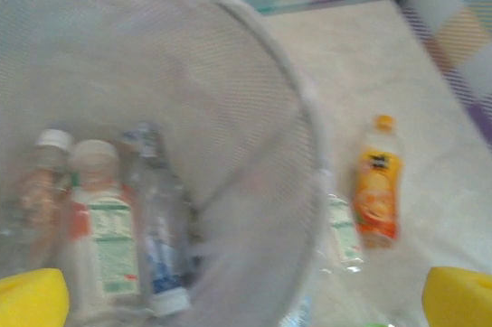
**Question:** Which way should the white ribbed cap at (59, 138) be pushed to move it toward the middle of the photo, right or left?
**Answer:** right

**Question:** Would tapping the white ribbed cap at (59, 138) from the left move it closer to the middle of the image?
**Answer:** yes

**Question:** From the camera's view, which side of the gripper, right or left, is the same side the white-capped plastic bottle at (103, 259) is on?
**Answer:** left

